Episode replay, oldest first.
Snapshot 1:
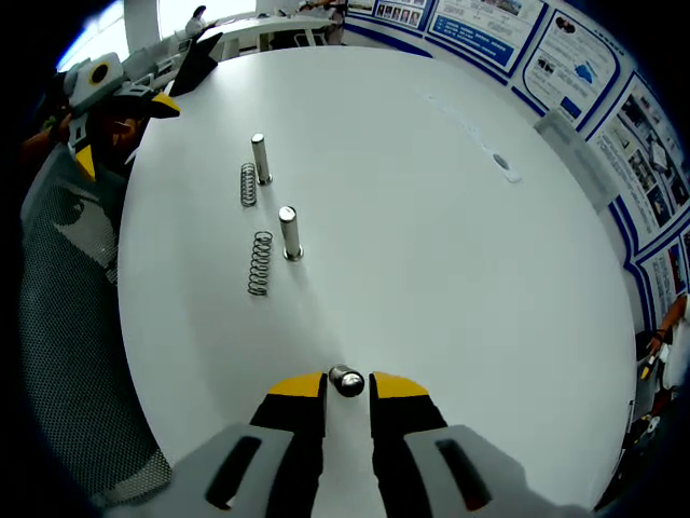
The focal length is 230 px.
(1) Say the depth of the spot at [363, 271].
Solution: 7.6in
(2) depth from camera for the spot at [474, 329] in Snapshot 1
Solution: 7.4in
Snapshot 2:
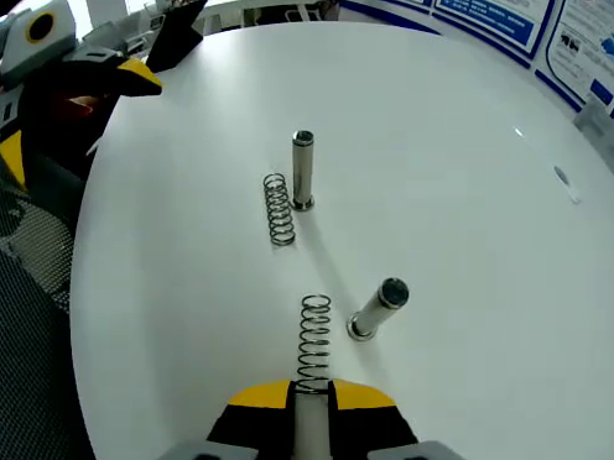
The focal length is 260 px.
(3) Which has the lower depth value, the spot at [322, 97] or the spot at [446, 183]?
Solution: the spot at [446, 183]
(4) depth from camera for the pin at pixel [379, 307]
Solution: 3.6in
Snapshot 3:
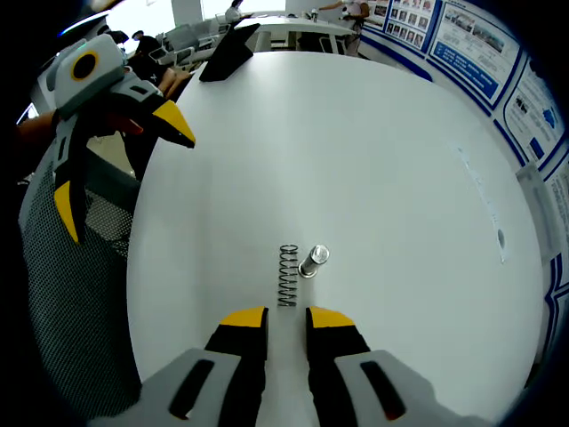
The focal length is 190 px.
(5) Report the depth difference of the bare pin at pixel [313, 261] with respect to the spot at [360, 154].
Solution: -4.4in
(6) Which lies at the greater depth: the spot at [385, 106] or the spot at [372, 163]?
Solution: the spot at [385, 106]
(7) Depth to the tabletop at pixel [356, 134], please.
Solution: 9.2in
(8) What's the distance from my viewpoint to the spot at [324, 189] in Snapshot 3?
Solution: 7.6in
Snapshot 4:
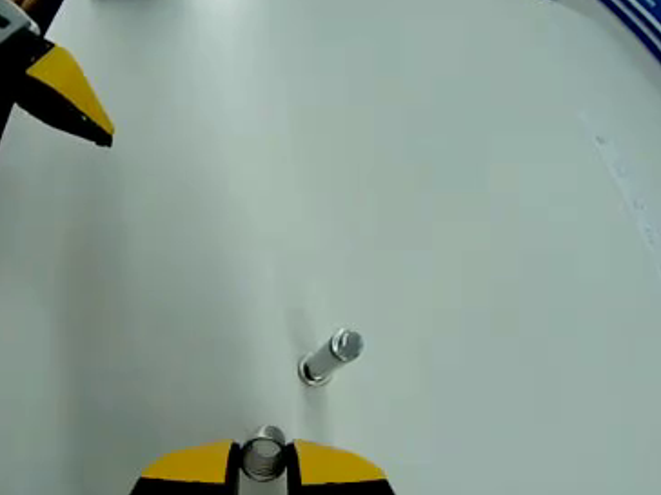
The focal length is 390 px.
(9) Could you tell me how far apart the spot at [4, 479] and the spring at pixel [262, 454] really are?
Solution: 5.6in
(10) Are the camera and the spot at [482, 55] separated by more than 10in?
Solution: yep
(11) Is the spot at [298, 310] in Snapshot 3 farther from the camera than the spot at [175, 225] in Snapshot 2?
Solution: nope
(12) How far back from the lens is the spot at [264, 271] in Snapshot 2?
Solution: 6.0in
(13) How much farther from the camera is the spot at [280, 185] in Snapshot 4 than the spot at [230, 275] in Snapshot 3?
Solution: 2.7in
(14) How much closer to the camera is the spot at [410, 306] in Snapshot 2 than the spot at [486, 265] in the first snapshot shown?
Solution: 2.9in
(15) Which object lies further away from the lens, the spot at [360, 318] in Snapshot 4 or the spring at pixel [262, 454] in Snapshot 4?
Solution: the spot at [360, 318] in Snapshot 4
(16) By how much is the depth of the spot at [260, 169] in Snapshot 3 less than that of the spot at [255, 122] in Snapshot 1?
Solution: 2.1in
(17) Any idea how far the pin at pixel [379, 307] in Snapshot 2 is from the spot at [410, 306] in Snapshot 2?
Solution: 2.5in
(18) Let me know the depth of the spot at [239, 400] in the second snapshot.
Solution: 3.0in
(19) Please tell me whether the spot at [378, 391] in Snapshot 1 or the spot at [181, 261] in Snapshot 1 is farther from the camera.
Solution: the spot at [181, 261] in Snapshot 1
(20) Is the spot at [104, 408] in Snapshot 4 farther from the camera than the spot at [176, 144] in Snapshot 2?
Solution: nope
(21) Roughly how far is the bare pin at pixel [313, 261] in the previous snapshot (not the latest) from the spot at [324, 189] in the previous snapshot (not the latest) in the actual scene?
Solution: 4.1in
